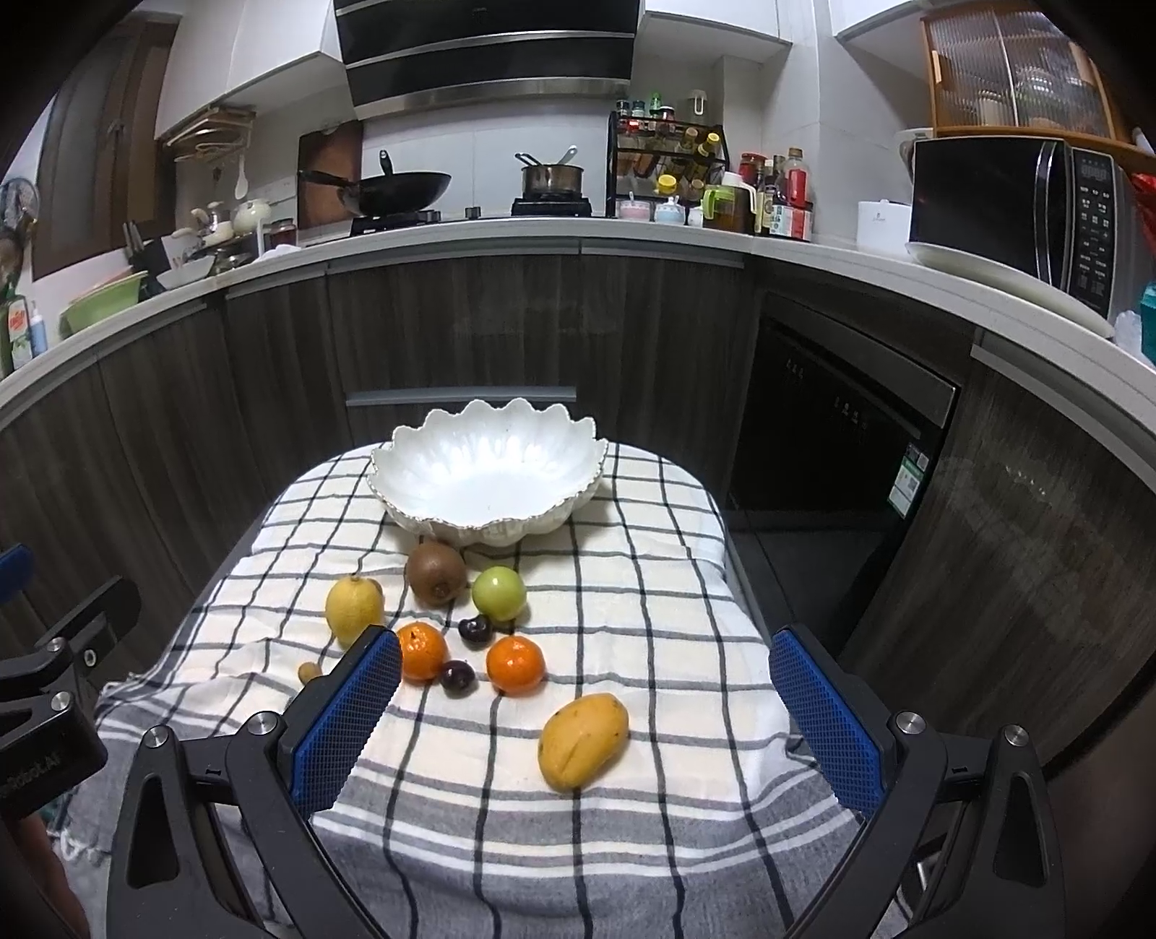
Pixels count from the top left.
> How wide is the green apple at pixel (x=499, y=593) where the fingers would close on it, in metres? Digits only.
0.047
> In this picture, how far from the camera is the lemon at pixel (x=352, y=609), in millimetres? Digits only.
322
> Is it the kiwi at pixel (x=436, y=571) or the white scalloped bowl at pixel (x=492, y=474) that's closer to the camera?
kiwi
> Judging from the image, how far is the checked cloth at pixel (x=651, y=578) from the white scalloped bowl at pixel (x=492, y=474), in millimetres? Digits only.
267
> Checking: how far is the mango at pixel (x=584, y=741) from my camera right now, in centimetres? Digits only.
26.0
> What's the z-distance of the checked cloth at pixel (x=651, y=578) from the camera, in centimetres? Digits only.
43.6
